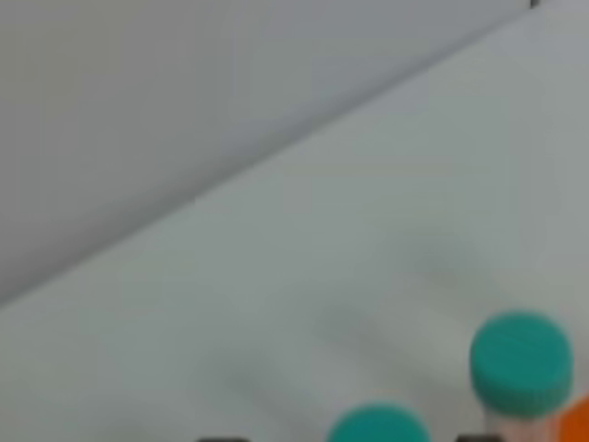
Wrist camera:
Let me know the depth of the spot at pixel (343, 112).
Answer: 46.5 cm, roughly.
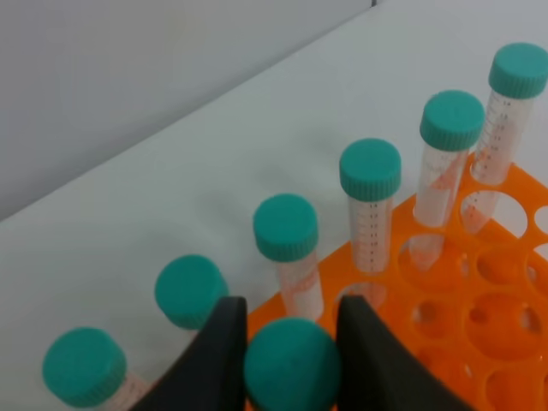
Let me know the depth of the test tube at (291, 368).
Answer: 10.4 cm, roughly.
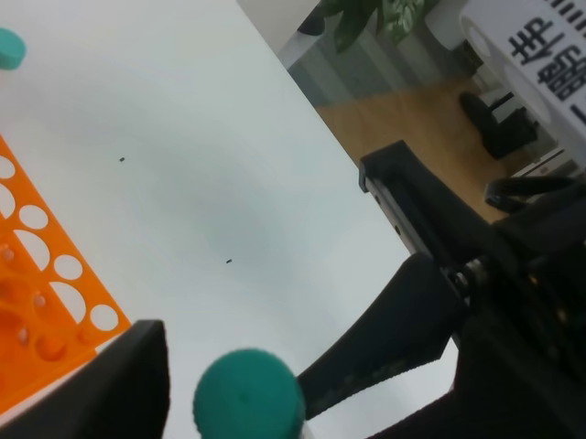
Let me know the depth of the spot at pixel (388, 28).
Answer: 149.5 cm, roughly.
